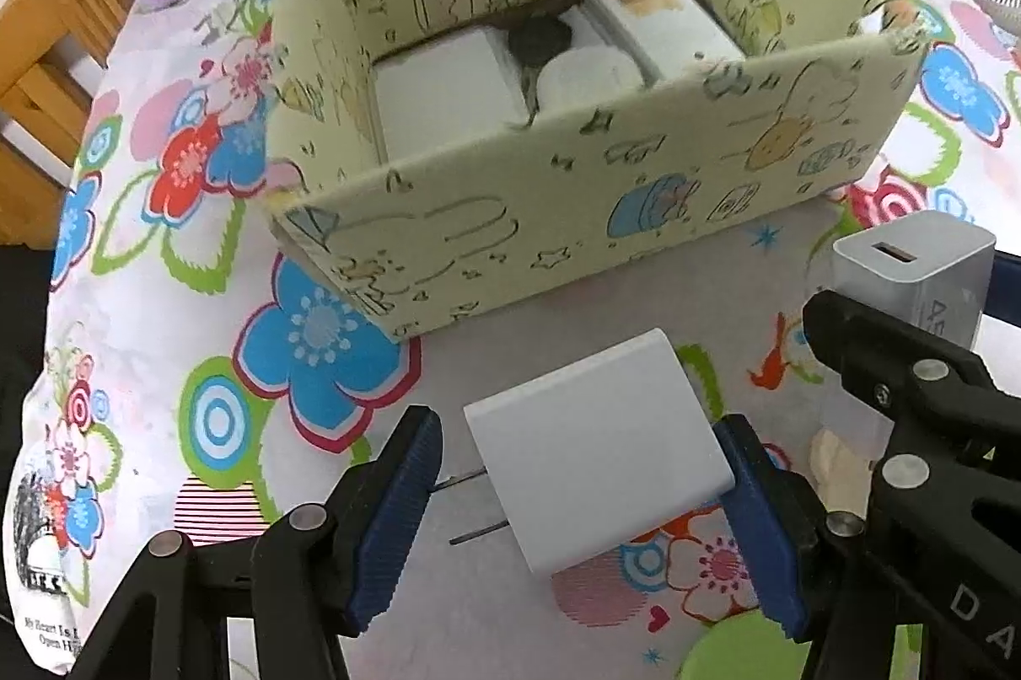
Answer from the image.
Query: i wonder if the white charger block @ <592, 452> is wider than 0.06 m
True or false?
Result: False
